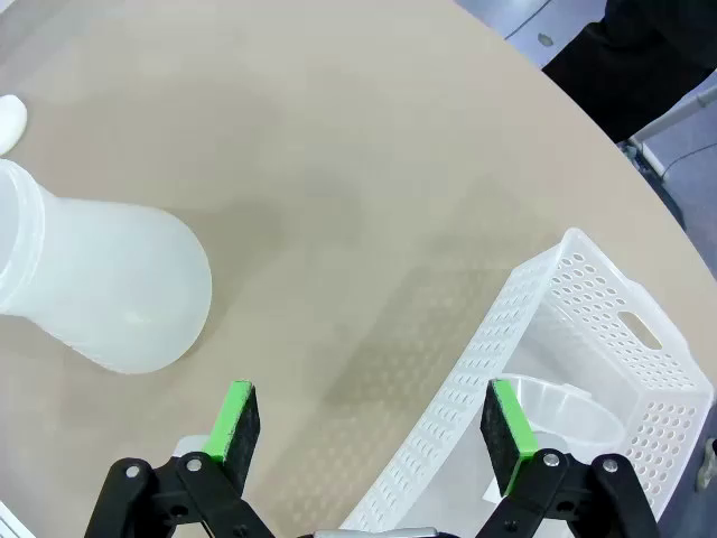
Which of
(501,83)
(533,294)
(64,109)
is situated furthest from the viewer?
(501,83)

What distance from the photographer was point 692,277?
1.113ft

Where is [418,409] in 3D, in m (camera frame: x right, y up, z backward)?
(0.037, -0.091, -0.263)

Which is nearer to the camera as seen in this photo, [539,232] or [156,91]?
[156,91]

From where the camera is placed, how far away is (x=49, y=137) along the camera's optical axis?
0.773ft

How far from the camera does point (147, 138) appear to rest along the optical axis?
251mm

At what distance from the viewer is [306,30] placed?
0.28 metres

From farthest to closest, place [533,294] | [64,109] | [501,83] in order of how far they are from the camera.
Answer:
1. [501,83]
2. [64,109]
3. [533,294]

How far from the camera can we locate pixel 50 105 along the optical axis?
0.24m

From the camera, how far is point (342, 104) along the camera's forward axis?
281 millimetres

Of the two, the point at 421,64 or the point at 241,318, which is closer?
the point at 241,318

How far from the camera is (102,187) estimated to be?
241 millimetres

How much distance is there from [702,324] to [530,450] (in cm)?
41.1

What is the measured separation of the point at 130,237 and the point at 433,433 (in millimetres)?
189

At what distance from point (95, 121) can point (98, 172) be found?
0.145ft

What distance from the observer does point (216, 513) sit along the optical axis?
0.07 meters

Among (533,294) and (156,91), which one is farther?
(156,91)

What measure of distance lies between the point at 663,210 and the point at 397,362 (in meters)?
0.33

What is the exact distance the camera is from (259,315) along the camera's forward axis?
252mm

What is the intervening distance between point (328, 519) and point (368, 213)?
0.699 feet

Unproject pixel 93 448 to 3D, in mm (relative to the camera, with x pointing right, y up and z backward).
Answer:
(-186, -120, -217)

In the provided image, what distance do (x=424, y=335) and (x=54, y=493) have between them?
30.3 cm

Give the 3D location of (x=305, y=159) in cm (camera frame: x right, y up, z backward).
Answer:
(-4.0, 8.0, -27.0)
